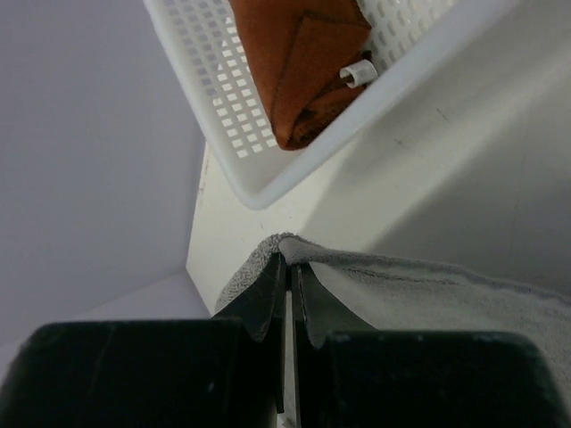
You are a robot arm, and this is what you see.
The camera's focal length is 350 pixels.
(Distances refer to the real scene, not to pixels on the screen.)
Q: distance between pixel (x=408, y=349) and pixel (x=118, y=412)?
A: It's about 1 in.
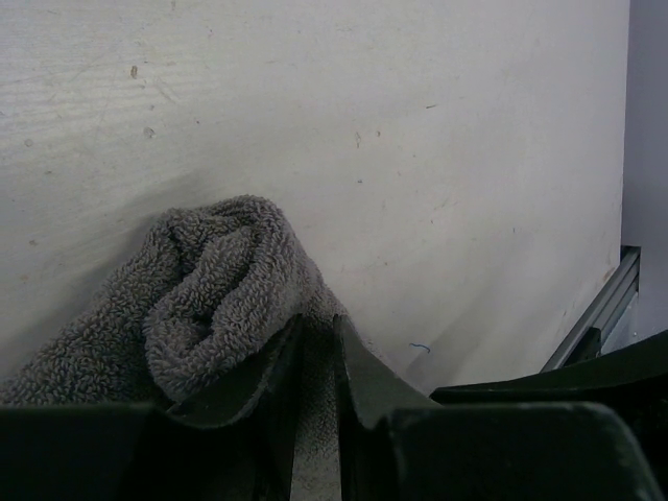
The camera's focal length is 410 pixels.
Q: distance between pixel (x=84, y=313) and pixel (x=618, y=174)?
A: It's about 23 in.
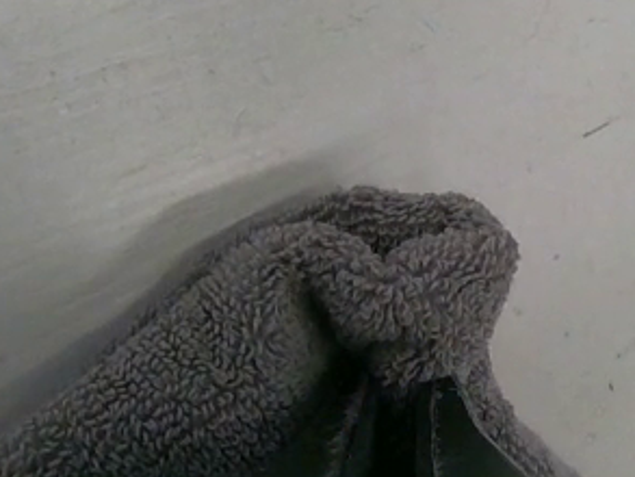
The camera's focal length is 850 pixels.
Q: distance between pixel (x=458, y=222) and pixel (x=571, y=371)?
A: It's about 3 in.
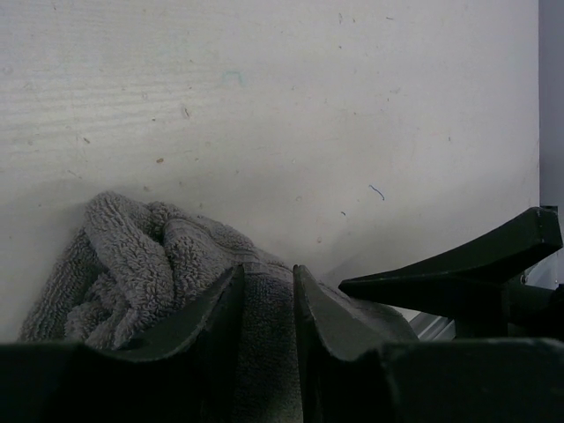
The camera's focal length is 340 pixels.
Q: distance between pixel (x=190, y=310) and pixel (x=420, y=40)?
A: It's about 13 in.
